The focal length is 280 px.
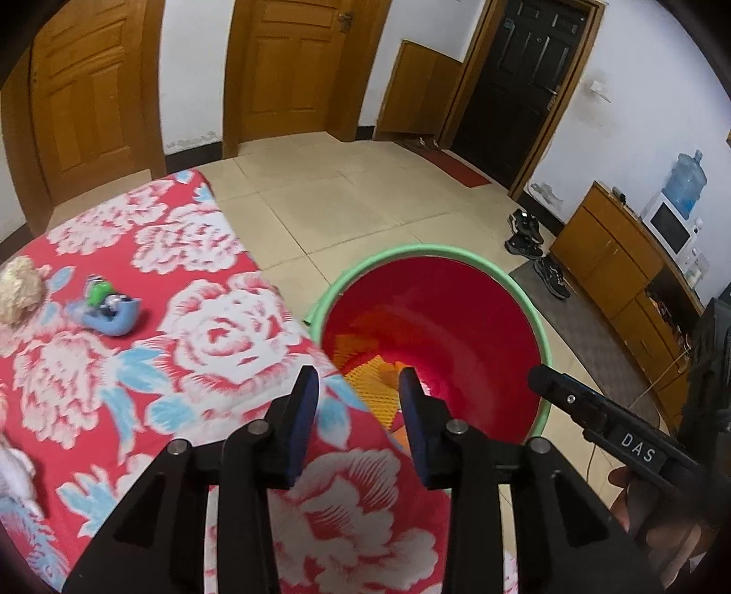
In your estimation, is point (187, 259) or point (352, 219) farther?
point (352, 219)

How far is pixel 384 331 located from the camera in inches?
16.19

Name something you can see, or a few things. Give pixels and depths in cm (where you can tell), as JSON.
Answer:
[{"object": "crumpled paper ball", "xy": [21, 292]}, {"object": "white tissue", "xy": [14, 471]}, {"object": "wooden cabinet", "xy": [617, 269]}, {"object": "red floral cloth", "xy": [206, 319], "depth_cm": 16.9}]

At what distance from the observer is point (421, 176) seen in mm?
1692

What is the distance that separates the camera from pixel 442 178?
5.788 ft

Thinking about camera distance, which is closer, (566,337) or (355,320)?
(355,320)

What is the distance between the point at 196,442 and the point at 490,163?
265.0cm

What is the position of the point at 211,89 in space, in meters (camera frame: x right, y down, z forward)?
(-0.789, -1.111, 0.991)

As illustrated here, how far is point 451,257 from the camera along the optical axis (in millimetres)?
300

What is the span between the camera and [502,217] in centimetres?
162.8

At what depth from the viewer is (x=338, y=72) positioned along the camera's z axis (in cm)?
151.6

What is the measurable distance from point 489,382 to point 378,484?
268 millimetres

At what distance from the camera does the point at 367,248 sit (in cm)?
110.9

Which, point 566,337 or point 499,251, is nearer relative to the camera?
point 566,337

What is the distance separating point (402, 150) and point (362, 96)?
548mm

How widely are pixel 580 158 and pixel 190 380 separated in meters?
2.291

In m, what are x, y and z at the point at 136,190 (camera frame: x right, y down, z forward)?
(-0.279, -0.139, 0.242)

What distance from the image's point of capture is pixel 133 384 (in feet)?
0.419
